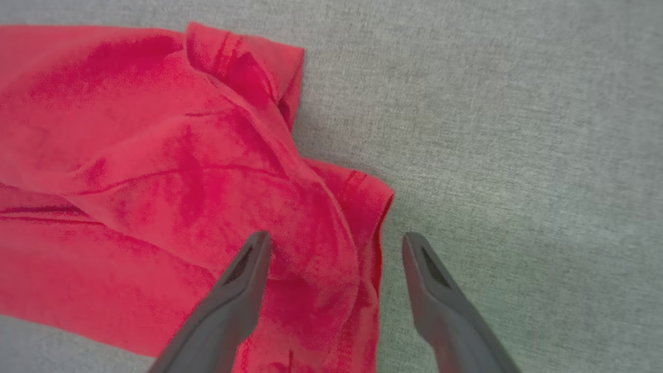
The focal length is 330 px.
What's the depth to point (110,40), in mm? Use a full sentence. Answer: Seen from the camera, point (110,40) lies at a depth of 150 mm.
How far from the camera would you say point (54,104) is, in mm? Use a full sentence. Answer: Point (54,104) sits 148 mm from the camera.
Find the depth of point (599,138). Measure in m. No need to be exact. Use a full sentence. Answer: In camera coordinates, point (599,138) has a depth of 0.13 m.
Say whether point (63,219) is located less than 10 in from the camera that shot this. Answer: yes
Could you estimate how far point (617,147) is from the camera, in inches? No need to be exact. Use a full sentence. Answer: From the viewpoint of this photo, point (617,147) is 5 in away.
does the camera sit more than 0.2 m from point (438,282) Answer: no
